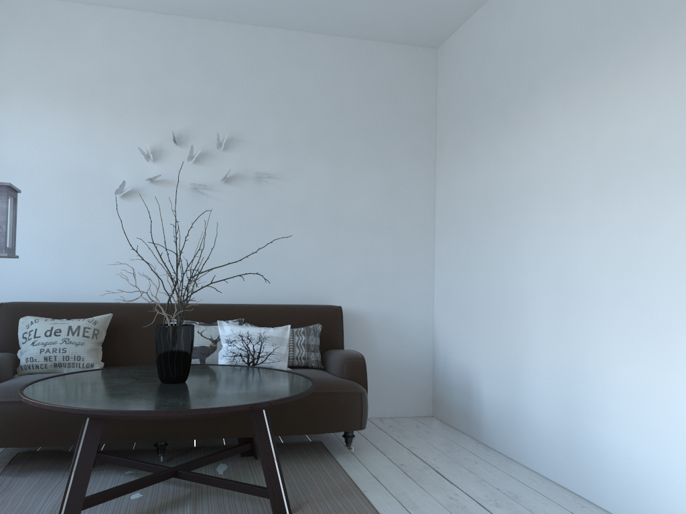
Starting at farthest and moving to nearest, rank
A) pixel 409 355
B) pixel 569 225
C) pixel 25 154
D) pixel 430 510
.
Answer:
pixel 409 355, pixel 25 154, pixel 569 225, pixel 430 510

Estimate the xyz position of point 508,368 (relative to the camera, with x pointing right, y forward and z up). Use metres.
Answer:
(0.96, 3.44, -0.58)

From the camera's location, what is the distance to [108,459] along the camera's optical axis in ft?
9.69

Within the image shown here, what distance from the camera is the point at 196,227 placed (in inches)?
161

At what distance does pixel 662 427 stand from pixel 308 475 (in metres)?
1.63

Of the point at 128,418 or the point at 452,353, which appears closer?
the point at 128,418

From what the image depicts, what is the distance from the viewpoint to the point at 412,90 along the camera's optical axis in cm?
451

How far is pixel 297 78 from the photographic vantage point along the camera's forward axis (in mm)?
4287

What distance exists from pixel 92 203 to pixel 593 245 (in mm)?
3059

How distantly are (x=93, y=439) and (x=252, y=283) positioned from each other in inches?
77.5

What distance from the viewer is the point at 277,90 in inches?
167

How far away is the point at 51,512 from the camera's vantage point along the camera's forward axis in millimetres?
2441

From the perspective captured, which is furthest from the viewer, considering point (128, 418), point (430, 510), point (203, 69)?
point (203, 69)

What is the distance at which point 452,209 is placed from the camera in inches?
167

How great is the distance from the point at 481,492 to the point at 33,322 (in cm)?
266

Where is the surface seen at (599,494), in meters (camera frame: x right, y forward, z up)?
(1.15, 2.66, -1.01)

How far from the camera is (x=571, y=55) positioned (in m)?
2.94

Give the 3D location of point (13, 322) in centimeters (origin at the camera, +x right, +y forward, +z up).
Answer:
(-197, 355, -33)

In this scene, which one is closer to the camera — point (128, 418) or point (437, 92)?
point (128, 418)

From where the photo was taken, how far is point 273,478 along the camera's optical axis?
2484 mm

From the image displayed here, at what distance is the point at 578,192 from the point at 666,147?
55 centimetres

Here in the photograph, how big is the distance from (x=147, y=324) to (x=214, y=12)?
2144mm

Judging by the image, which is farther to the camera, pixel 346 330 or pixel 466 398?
pixel 346 330
